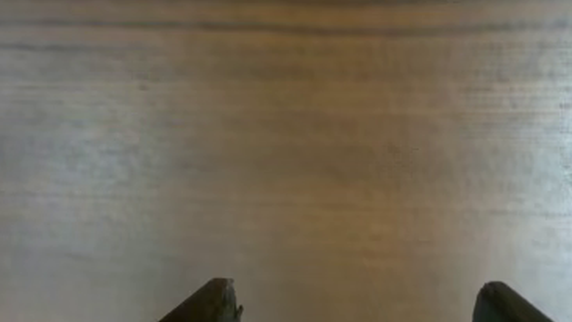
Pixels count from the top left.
For the log: distance between the point at (183, 224) and the point at (200, 304)?
a. 223 mm
b. 140 mm
Answer:
b.
For the log: distance between the point at (207, 11) and the point at (55, 185)?
a. 113 mm
b. 52 mm
Answer:
a.
For the log: distance between the point at (83, 63) and the point at (136, 124), in mm?
Answer:
27 mm
How far does the point at (207, 11) lie from the point of view of this shot?
a. 228 mm
b. 155 mm
c. 335 mm
Answer:
b.
Depth to the point at (41, 252), please.
a. 485 mm
b. 259 mm
Answer:
b.
Estimate the distance from the camera to the point at (55, 185).
a. 138 mm
b. 224 mm
Answer:
b.
In this picture, how far from the camera is the point at (136, 124)?
a. 191 mm
b. 113 mm
Answer:
a.
What's the depth to the point at (83, 63)?
a. 290 mm
b. 179 mm
Answer:
b.
